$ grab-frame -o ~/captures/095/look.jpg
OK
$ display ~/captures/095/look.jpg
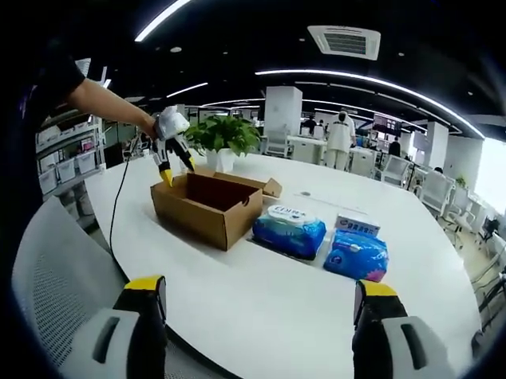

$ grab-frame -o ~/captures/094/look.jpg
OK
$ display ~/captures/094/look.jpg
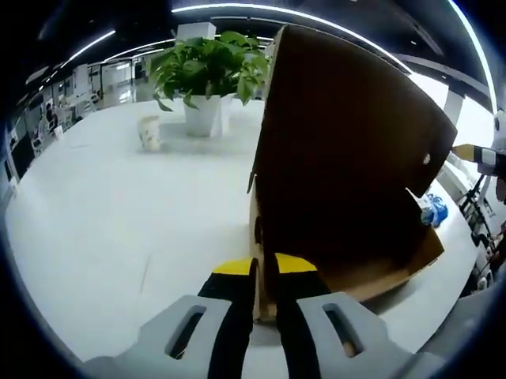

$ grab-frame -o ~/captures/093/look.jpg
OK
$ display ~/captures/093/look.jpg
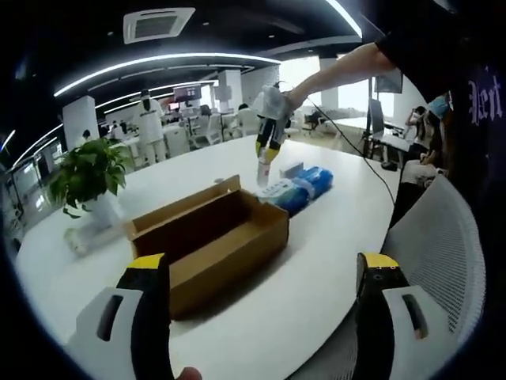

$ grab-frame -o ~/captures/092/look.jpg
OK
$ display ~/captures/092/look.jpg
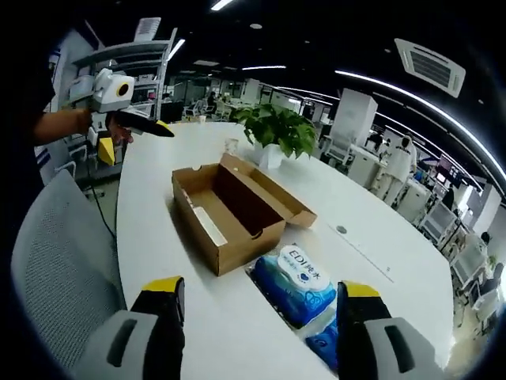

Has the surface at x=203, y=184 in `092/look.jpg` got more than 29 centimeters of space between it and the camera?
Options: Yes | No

Yes

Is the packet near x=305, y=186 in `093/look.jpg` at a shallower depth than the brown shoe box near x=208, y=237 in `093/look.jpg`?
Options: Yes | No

No

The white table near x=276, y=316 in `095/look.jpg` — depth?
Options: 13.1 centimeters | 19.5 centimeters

19.5 centimeters

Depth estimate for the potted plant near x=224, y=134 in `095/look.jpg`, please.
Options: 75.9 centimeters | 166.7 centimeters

75.9 centimeters

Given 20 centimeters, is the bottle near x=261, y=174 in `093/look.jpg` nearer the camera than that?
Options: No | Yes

No

